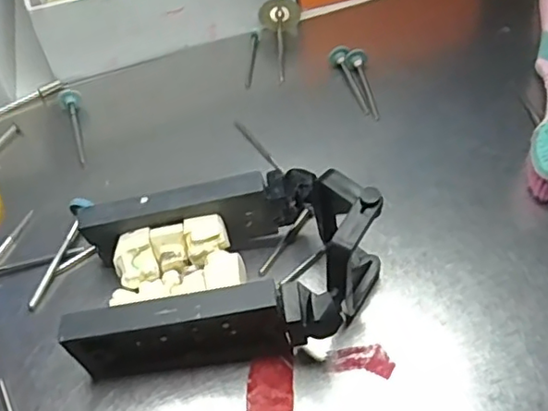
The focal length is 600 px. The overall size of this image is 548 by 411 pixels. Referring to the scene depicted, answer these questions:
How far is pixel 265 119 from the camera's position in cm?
26.6

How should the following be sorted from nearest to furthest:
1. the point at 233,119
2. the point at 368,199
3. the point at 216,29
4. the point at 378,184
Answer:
1. the point at 368,199
2. the point at 378,184
3. the point at 233,119
4. the point at 216,29

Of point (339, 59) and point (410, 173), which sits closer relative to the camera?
point (410, 173)

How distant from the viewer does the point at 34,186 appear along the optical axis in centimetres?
25.0

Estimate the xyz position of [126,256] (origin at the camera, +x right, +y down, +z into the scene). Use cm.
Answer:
(-4.9, 1.7, 19.7)

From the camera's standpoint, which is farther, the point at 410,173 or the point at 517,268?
the point at 410,173

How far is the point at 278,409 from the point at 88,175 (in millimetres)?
133

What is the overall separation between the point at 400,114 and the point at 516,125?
0.159 ft

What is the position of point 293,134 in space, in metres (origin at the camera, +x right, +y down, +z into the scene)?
(0.008, -0.031, 0.256)

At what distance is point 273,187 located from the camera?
0.646ft

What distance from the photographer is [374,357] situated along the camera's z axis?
18.5cm

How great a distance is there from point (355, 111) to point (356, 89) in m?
0.015

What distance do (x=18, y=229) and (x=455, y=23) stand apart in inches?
9.38

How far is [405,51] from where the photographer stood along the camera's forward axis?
0.299m

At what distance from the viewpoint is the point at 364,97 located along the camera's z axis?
269 millimetres

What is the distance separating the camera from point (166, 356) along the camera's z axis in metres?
0.181

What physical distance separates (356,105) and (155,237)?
116 mm

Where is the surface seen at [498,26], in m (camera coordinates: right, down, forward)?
(0.115, -0.092, 0.303)

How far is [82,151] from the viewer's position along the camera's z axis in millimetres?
263

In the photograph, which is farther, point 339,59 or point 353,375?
point 339,59

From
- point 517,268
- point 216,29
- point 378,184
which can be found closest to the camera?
point 517,268

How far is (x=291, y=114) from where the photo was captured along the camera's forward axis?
0.875 feet
